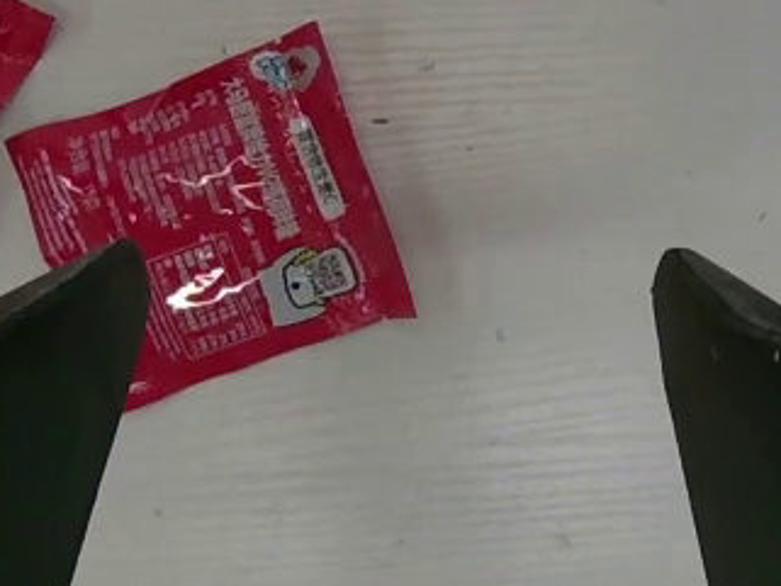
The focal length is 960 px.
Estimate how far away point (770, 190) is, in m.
0.295
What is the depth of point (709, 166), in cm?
29.4
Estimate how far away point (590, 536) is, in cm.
29.2
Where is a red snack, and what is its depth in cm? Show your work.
Location: (234, 173)
Edge pixels: (164, 90), (257, 361)
Size in pixels = √((257 - 164)² + (361 - 90)²) = 287 px
Actual size ≈ 8.6 cm
Distance = focal length · actual size / size in pixels = 960 · 8.6 / 287 = 28.8 cm
